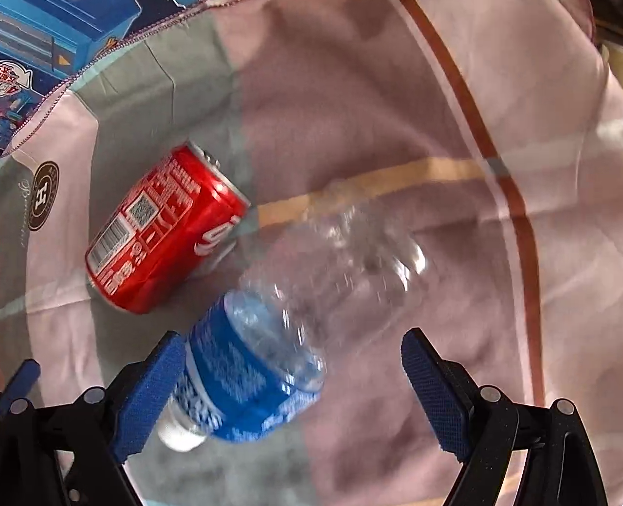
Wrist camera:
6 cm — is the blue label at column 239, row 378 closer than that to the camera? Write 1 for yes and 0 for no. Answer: 0
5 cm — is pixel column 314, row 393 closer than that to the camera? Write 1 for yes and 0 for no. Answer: 0
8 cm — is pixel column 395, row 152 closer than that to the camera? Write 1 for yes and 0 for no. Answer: 0
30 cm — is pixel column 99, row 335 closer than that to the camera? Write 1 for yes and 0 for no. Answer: 1
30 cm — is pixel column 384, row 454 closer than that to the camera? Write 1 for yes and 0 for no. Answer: 1
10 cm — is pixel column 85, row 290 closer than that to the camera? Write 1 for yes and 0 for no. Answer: 0
